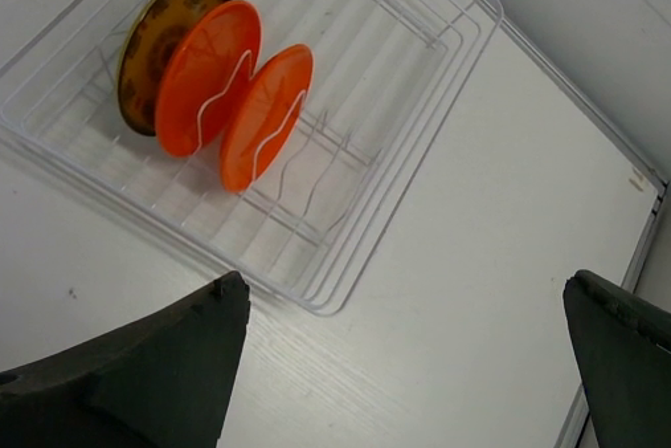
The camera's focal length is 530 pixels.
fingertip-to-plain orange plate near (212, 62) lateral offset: left 6.4 inches
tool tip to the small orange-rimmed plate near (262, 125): 13.9 inches
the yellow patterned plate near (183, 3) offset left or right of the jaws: left 7.0 inches
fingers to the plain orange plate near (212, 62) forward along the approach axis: 11.9 inches
